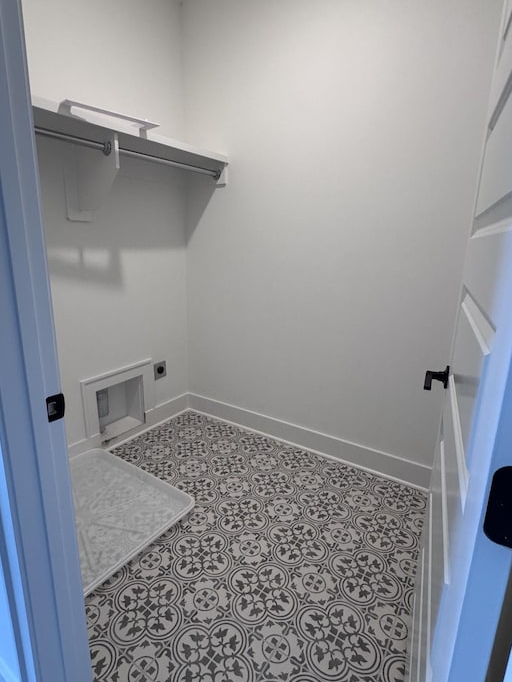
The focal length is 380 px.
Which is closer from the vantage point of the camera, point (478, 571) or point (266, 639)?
point (478, 571)

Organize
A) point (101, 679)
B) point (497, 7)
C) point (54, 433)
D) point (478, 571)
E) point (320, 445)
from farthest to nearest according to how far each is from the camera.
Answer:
point (320, 445) > point (497, 7) > point (101, 679) > point (54, 433) > point (478, 571)

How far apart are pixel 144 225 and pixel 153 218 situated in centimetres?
8

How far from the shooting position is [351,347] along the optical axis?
2.06 meters

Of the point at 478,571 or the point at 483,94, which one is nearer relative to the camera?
the point at 478,571

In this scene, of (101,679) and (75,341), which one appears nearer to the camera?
(101,679)

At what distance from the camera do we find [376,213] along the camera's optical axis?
73.1 inches

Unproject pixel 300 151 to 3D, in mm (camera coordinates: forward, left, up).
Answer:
(1969, -225, 970)

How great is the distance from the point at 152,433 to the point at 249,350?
0.82 meters

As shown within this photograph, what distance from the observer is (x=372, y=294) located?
1947 millimetres

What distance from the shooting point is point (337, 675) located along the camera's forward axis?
115cm

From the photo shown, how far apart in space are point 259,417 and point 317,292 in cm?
89

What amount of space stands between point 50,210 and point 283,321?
132 cm

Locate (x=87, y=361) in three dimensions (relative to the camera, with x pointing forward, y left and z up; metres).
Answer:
(2.06, 0.92, -0.11)

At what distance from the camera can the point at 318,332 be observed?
7.02 feet

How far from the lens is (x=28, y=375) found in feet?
2.31

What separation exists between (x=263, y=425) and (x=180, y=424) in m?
0.56

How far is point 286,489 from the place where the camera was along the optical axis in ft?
6.40

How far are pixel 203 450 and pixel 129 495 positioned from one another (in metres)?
0.52

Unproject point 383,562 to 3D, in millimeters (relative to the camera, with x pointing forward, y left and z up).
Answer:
(1551, -501, -876)

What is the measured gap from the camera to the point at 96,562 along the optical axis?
1487 millimetres

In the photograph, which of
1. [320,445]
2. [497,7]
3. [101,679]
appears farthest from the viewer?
[320,445]

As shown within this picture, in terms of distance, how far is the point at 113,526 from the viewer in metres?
1.68
